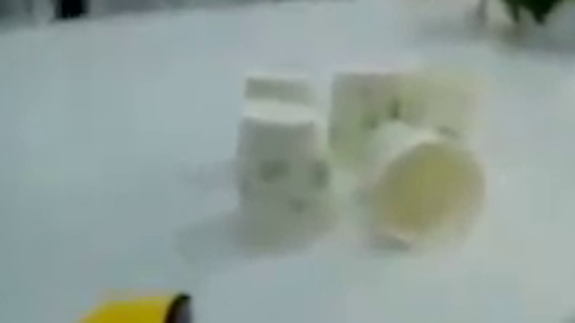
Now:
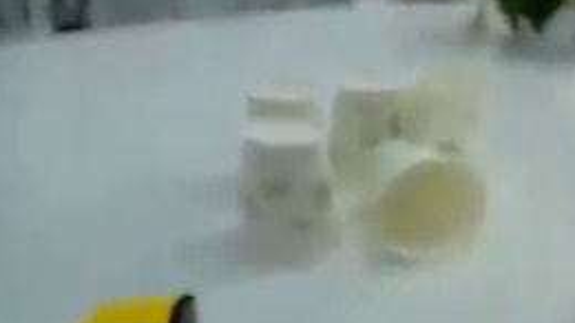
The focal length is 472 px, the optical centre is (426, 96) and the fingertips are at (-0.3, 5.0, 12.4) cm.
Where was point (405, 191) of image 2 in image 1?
[403, 174]
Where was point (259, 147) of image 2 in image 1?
[256, 126]
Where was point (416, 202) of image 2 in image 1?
[414, 185]
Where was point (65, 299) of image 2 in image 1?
[63, 286]
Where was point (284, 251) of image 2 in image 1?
[280, 232]
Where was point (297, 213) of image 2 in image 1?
[294, 194]
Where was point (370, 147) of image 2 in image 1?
[369, 129]
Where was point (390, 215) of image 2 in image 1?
[387, 198]
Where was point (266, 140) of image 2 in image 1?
[263, 119]
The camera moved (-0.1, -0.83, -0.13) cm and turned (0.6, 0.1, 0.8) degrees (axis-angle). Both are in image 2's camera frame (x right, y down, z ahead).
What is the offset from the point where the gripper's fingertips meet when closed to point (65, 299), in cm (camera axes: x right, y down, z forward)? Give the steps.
Same point in image 1: (63, 286)
Lens distortion: too large to triangulate
Estimated depth ≈ 21.0 cm
Right of the camera ≈ -22.7 cm
Down from the camera ≈ 12.8 cm
Offset = (right, down, depth) − fingertips = (-22.7, 12.8, 21.0) − (-0.3, 5.0, 12.4) = (-22.4, 7.8, 8.6) cm
Between the fingers? no
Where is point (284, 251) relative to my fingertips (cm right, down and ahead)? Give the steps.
Same point in image 1: (280, 232)
Lens distortion: too large to triangulate
Estimated depth ≈ 28.6 cm
Right of the camera ≈ -9.3 cm
Down from the camera ≈ 10.1 cm
Offset = (right, down, depth) − fingertips = (-9.3, 10.1, 28.6) − (-0.3, 5.0, 12.4) = (-9.0, 5.1, 16.2) cm
Between the fingers? no
